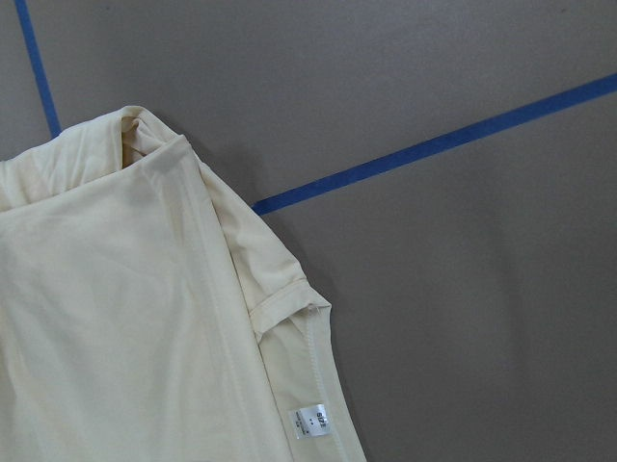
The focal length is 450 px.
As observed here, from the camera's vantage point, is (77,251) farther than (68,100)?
No

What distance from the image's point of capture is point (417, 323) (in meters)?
0.29

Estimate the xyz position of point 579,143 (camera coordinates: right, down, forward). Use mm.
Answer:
(161, -51, 265)

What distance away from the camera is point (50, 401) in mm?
332

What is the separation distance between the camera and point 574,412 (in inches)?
10.42

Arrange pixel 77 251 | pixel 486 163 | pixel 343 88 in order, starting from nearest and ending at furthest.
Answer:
pixel 486 163
pixel 343 88
pixel 77 251

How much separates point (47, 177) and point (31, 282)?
0.08 m

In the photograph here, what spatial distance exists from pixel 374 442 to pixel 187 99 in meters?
0.27

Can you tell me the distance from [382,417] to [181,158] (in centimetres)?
21.8

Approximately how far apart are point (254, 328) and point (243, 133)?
0.446 ft

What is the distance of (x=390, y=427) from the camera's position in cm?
28.9

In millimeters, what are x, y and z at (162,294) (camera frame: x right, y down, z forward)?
(-103, 45, 311)

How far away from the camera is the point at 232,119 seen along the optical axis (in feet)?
1.04

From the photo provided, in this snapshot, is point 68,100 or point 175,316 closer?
point 175,316

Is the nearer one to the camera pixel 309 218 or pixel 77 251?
pixel 309 218

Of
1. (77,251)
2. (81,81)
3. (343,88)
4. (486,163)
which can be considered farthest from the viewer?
(81,81)

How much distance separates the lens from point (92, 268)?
322 mm

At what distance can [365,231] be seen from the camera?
294mm

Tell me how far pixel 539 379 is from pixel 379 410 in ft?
0.33

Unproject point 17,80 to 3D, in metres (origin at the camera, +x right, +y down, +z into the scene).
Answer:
(-0.237, -0.122, 0.361)

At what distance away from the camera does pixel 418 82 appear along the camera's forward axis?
0.29 metres

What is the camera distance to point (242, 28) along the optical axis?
31.6cm

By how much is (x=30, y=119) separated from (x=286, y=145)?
217 mm
